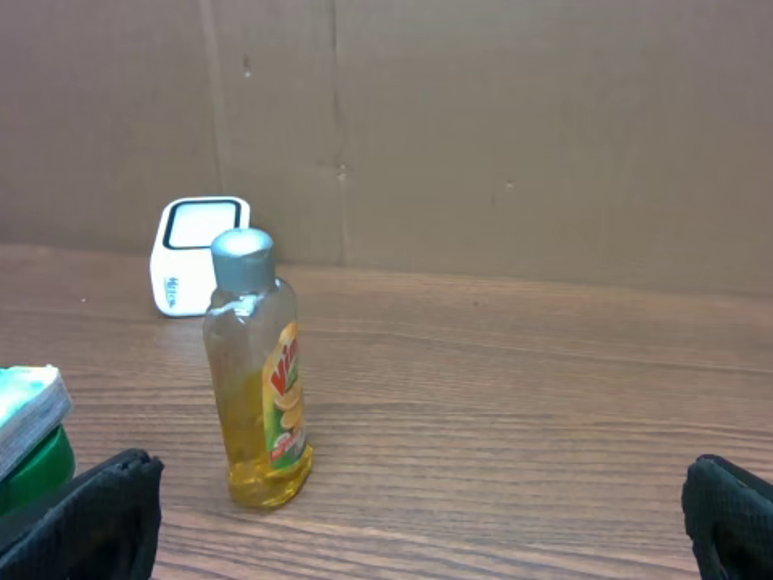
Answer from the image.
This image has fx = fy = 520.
### how far till the fingertips are even with the yellow bottle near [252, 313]
Give it in cm. Just the number.
16.8

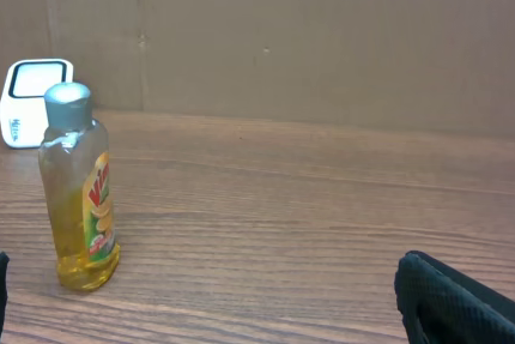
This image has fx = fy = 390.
### how far till the fingertips are even with the yellow bottle
Give it in cm. Just the number.
16.5

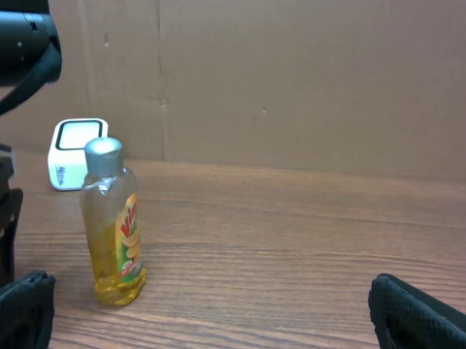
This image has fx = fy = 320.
### how far till the fingertips are even with the yellow bottle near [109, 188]
Give it in cm. Just the number.
16.8

